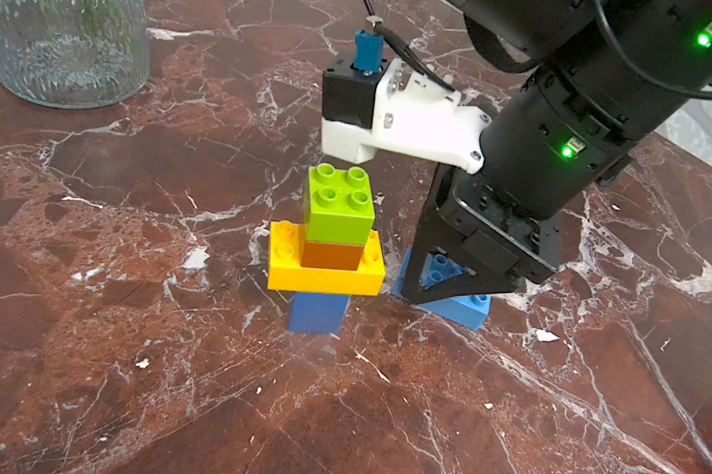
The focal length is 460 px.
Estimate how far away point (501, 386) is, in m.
0.29
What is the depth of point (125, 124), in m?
0.38
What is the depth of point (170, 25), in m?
0.50
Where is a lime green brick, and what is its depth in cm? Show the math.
Location: (337, 212)
Edges: (336, 244), (342, 171)
Size in pixels = √((342 − 336)² + (244 − 171)²) = 73 px
True size ≈ 3.5 cm
Distance = focal length × true size / size in pixels = 460 × 3.5 / 73 = 22.1 cm
